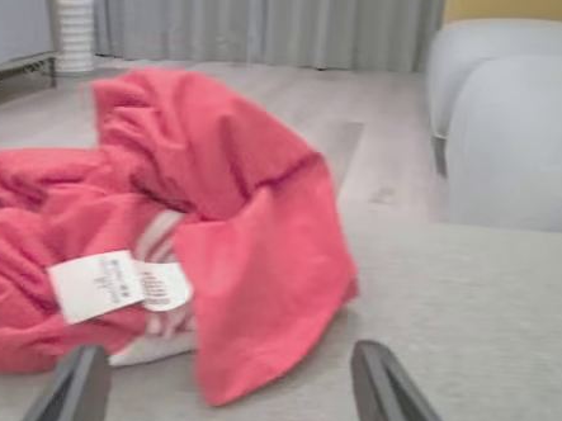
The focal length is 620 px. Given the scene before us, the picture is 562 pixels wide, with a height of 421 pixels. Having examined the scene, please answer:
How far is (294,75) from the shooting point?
3515 millimetres

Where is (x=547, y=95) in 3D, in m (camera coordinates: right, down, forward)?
(0.430, -0.181, 1.084)

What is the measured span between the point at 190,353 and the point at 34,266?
3.23 inches

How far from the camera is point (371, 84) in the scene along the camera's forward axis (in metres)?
3.255

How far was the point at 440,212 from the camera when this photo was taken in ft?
5.186

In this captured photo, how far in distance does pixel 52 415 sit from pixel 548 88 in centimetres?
119.1

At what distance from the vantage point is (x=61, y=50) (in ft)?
10.483

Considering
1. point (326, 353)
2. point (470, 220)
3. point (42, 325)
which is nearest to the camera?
point (42, 325)

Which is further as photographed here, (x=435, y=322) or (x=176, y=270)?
(x=435, y=322)

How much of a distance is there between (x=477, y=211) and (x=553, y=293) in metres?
0.617

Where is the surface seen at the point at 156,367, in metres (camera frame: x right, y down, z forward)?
(-0.056, 0.071, 0.272)

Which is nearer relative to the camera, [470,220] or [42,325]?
[42,325]

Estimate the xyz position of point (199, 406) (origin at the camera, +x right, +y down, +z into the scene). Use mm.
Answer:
(-33, 81, 248)

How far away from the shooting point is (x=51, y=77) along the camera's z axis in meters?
3.002

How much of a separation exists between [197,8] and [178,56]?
0.959ft

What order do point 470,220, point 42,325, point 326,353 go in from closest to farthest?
point 42,325
point 326,353
point 470,220

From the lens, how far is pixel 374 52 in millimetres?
3733

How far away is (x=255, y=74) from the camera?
3.483 metres

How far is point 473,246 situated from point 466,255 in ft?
0.076

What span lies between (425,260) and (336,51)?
3.498 metres

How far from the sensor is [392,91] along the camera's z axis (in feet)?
10.259

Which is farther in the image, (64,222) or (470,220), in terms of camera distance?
(470,220)

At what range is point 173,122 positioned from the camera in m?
0.311
